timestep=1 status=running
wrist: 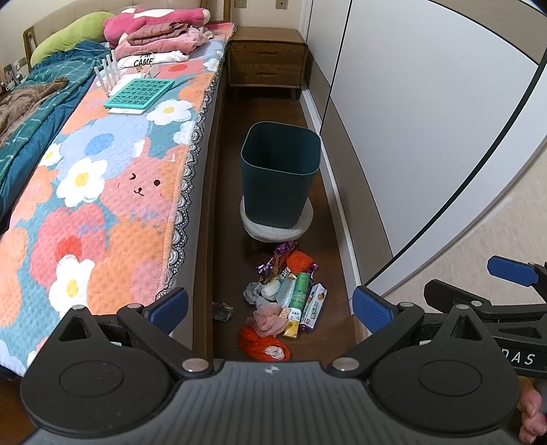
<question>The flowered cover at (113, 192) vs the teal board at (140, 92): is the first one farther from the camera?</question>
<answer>nope</answer>
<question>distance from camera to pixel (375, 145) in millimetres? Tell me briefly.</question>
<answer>Approximately 720 mm.</answer>
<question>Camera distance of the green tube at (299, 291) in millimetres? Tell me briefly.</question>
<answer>Around 891 mm.</answer>
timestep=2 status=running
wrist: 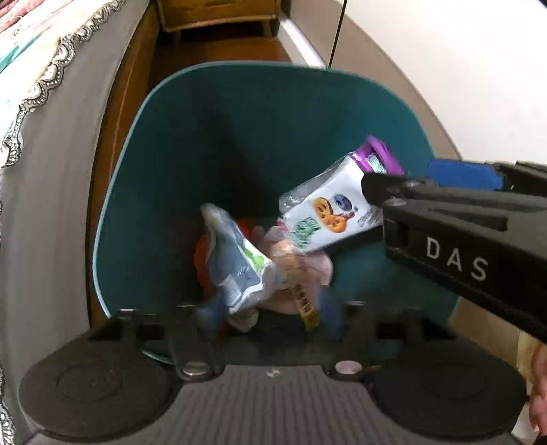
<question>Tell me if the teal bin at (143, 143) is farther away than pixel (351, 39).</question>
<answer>nope</answer>
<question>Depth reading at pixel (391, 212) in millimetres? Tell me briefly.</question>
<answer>Roughly 92 mm.</answer>
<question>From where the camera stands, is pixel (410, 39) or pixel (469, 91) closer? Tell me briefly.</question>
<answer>I'd say pixel (469, 91).</answer>
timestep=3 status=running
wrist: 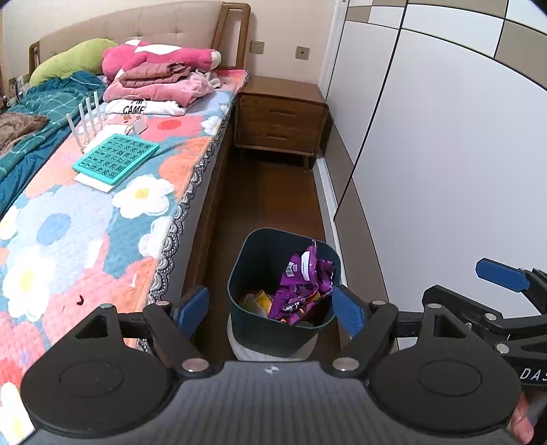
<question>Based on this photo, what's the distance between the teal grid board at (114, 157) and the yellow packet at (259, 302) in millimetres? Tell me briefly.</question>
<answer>578 mm</answer>
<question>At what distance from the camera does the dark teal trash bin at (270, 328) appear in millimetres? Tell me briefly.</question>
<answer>About 472 mm from the camera.</answer>
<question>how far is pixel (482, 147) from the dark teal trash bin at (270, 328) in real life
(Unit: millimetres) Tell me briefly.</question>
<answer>I get 520 mm.</answer>
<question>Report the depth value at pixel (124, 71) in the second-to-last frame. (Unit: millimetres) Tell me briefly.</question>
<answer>Maybe 451 mm.</answer>
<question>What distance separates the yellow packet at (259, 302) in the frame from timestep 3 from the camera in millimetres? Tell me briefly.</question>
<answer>It's roughly 638 mm from the lens.</answer>
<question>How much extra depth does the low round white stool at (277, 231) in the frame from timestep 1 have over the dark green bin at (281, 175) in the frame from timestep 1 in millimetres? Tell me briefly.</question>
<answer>It's 228 mm deeper.</answer>
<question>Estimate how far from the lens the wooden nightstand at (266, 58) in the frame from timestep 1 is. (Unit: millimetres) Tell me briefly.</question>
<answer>I'd estimate 1335 mm.</answer>
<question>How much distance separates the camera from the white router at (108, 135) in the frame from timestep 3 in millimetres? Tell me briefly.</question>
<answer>Approximately 717 mm.</answer>
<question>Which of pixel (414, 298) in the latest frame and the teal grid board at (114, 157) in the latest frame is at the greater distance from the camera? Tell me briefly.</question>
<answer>The teal grid board at (114, 157) in the latest frame sits farther back.</answer>
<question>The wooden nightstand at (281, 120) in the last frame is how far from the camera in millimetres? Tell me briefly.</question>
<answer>It's roughly 1290 mm from the lens.</answer>
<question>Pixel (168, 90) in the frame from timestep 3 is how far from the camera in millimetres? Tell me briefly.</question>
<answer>Around 824 mm.</answer>
